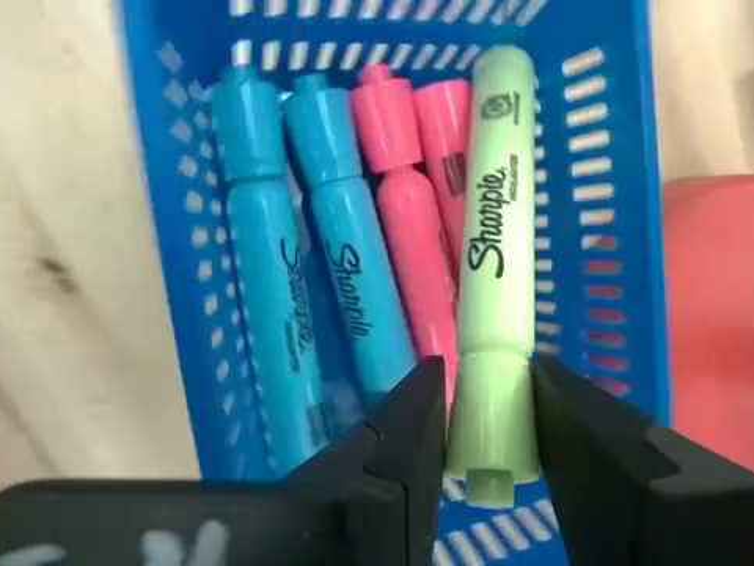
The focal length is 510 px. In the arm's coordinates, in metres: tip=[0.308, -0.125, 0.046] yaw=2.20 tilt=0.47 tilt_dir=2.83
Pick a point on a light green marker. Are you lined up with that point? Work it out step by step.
Light green marker: at (495, 236)
Where the gripper would land: (488, 373)
Gap right in the picture ≈ 0.003 m
Gap up in the picture ≈ 0.028 m
Picture right, in the arm's axes = (cos(yaw), sin(yaw)) = (cos(2.20), sin(2.20)) = (-0.589, 0.808)
Picture up, in the arm's axes = (-sin(yaw), cos(yaw)) = (-0.808, -0.589)
Move = gap right × picture right + gap up × picture up = 0.003 × (-0.589, 0.808) + 0.028 × (-0.808, -0.589) = (-0.024, -0.014) m
Goal = tip + move = (0.308, -0.125) + (-0.024, -0.014) = (0.284, -0.139) m
Distance to move = √((-0.024)² + (-0.014)²) = 0.028 m
Lined up (within 0.02 m)? 0.028 ≥ 0.02, so no
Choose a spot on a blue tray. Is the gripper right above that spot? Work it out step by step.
Blue tray: at (611, 187)
Where the gripper would land: (488, 373)
Gap right in the picture ≈ 0.041 m
Gap up in the picture ≈ 0.042 m
Picture right, in the arm's axes = (cos(yaw), sin(yaw)) = (cos(2.20), sin(2.20)) = (-0.589, 0.808)
Picture up, in the arm's axes = (-sin(yaw), cos(yaw)) = (-0.808, -0.589)
Move = gap right × picture right + gap up × picture up = 0.041 × (-0.589, 0.808) + 0.042 × (-0.808, -0.589) = (-0.058, 0.008) m
Goal = tip + move = (0.308, -0.125) + (-0.058, 0.008) = (0.250, -0.117) m
Distance to move = √((-0.058)² + 0.008²) = 0.059 m
Lined up (within 0.02 m)? 0.059 ≥ 0.02, so no
